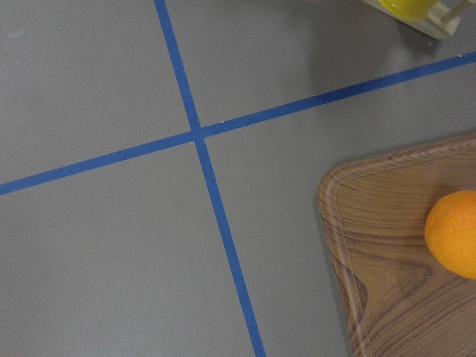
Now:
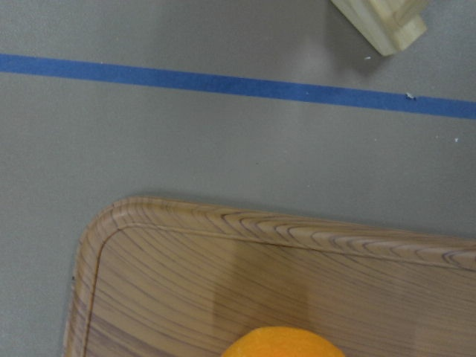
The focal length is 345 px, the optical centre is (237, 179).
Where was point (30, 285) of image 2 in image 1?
[299, 233]
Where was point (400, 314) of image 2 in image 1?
out of view
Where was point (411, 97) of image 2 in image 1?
[461, 56]
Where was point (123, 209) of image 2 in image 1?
[338, 173]
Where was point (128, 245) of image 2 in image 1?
[348, 190]
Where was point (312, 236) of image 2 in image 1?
[439, 150]
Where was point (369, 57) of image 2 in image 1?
[430, 43]
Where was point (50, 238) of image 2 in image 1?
[299, 205]
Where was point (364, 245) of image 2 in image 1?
[468, 145]
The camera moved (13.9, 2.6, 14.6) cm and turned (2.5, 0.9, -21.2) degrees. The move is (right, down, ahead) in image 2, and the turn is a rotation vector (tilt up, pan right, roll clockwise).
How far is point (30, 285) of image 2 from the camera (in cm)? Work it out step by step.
Match in image 1: (299, 233)
Lens distortion: small
Without the rotation = (299, 233) rotated by (-2.5, -0.9, 21.2) degrees = (267, 266)
Disparity in x = 267 - 30 = 237 px
Pixels from centre = 267 - 237 = 30 px
Depth = (focal length · move right - pixels from centre · move ahead) / disparity = (345 · 13.9 - 30 · 14.6) / 237 = (4795.5 - 438) / 237 = 4357.5 / 237 = 18.4 cm
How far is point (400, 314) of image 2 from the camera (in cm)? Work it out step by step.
Match in image 1: out of view, so can't triangulate
Estimated depth ≈ 17.4 cm
